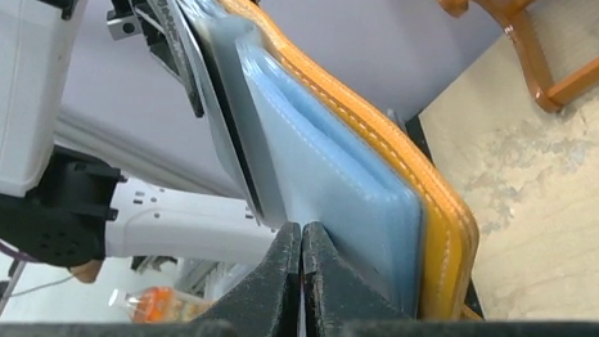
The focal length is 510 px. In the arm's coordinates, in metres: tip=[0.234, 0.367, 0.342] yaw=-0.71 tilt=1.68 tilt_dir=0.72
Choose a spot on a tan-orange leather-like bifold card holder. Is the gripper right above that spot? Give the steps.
Tan-orange leather-like bifold card holder: pixel (449, 233)
Where the gripper would land: below the picture
Gap right in the picture ≈ 0.045 m
Gap up in the picture ≈ -0.034 m, ignoring height (the point only appears above the landing spot because of the viewpoint)
Picture right, in the arm's axes = (cos(yaw), sin(yaw)) = (cos(-0.71), sin(-0.71)) = (0.758, -0.652)
Picture up, in the arm's axes = (-sin(yaw), cos(yaw)) = (0.652, 0.758)
Move = gap right * picture right + gap up * picture up = 0.045 * (0.758, -0.652) + (-0.034) * (0.652, 0.758) = (0.012, -0.055) m
New position = tip + move = (0.234, 0.367) + (0.012, -0.055) = (0.246, 0.312) m
Length of the move = sqrt(0.012^2 + (-0.055)^2) = 0.056 m
Lined up (within 0.02 m)? 0.056 >= 0.02, so no
